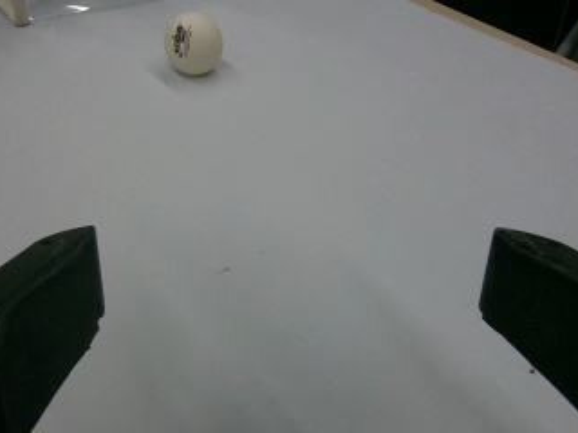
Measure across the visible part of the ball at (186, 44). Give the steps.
Physical size ~ 3.8 cm
Edge pixels: (165, 44), (223, 44)
Apparent size = 223 - 165 = 58 px
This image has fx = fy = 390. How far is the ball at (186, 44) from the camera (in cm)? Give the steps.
Distance from the camera = focal length * physical size / apparent size = 390 * 3.8 / 58 = 25.6 cm
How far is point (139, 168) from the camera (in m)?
0.210
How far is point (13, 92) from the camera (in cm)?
24.1
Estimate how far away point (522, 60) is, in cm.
36.2
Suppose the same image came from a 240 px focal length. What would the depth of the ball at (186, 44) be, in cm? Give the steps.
Distance from the camera = focal length * physical size / apparent size = 240 * 3.8 / 58 = 15.7 cm
